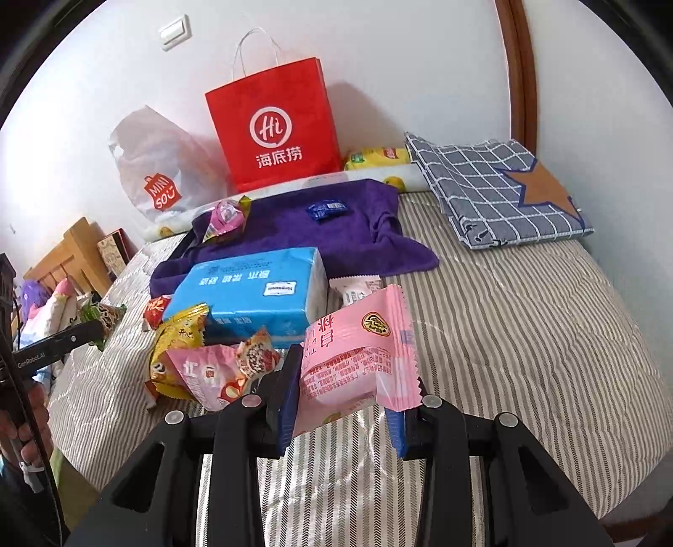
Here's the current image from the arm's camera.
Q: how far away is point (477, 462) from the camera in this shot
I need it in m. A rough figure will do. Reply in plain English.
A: It's roughly 0.13 m from the lens.
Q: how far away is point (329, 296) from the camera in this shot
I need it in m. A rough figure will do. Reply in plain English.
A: It's roughly 0.28 m from the lens.
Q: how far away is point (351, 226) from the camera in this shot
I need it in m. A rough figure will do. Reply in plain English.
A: It's roughly 0.36 m from the lens.
